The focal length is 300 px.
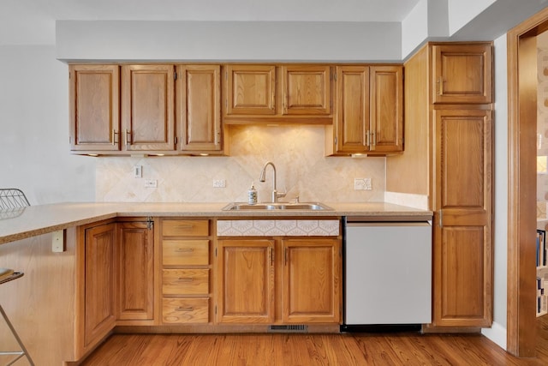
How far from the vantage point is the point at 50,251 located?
1736 mm

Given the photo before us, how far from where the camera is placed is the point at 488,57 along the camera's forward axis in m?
2.21

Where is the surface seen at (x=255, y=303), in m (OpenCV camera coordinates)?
(-0.13, 0.88, 2.23)

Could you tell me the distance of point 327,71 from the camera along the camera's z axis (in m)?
2.56

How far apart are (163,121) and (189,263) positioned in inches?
47.0

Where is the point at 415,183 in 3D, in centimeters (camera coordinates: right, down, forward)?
(112, 0, 241)

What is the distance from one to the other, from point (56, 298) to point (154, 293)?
627mm

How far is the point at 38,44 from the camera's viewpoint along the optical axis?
296 cm

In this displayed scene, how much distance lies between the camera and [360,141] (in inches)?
102

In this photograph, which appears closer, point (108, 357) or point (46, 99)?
point (108, 357)

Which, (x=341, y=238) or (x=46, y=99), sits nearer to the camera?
(x=341, y=238)

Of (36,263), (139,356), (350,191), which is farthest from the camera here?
(350,191)

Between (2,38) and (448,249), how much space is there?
427 centimetres

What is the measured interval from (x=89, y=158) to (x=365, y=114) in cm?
261

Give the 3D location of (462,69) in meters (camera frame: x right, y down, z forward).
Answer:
(1.38, -0.83, 2.23)

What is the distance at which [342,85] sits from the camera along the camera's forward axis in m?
2.56

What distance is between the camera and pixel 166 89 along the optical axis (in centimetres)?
255

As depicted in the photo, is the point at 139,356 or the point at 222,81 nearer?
the point at 139,356

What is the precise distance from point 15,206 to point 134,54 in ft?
6.31

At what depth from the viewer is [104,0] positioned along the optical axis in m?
2.24

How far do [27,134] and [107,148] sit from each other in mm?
1099

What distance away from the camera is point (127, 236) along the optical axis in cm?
225

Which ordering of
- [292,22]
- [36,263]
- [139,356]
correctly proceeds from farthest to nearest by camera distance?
[292,22]
[139,356]
[36,263]
